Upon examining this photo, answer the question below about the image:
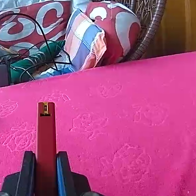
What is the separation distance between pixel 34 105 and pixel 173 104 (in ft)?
0.87

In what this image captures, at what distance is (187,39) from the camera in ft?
2.09

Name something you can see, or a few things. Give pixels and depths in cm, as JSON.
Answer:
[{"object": "flat red case", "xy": [46, 140], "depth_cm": 11.4}]

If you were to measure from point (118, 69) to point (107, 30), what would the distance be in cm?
9.3

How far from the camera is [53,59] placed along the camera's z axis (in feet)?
2.34

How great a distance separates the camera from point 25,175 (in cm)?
8.6

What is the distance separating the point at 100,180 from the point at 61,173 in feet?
0.53

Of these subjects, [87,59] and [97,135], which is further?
[87,59]

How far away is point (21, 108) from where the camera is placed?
1.298 feet

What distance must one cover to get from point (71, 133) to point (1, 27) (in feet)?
2.27

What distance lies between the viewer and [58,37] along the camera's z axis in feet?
2.65

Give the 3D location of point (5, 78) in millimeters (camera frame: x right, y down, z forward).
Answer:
(-239, -53, 498)

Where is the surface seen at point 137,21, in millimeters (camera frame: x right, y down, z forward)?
(111, -197, 516)

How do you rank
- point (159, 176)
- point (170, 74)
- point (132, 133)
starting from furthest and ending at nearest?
point (170, 74) → point (132, 133) → point (159, 176)

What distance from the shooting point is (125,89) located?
1.320 feet

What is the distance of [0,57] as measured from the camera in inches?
28.16

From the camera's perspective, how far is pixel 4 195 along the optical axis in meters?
0.07

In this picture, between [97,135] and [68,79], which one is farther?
[68,79]
